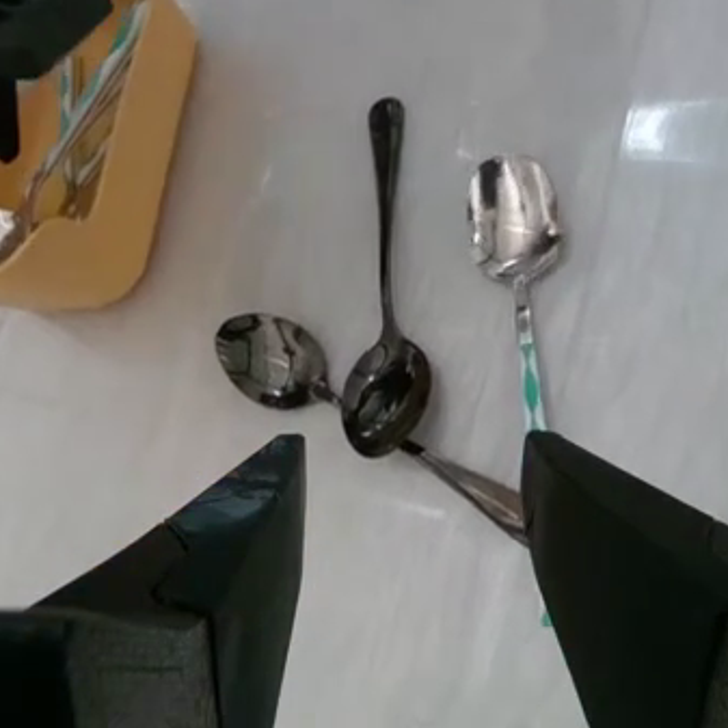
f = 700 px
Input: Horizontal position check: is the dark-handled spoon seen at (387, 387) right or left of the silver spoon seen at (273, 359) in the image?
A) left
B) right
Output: B) right
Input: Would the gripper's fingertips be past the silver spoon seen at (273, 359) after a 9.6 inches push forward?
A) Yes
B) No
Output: A) Yes
